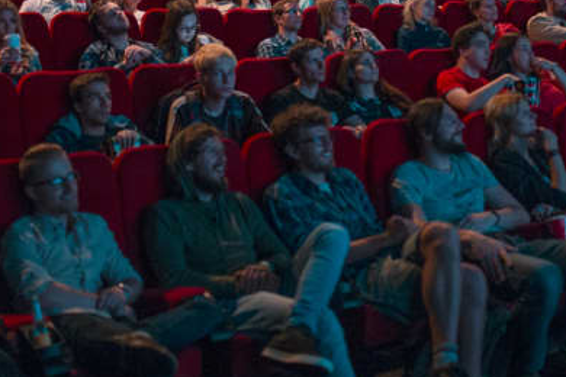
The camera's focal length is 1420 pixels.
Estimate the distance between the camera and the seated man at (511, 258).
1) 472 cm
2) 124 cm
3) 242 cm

1

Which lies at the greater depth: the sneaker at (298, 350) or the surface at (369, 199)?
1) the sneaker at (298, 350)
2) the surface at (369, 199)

2

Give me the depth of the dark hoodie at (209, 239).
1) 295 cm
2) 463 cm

2

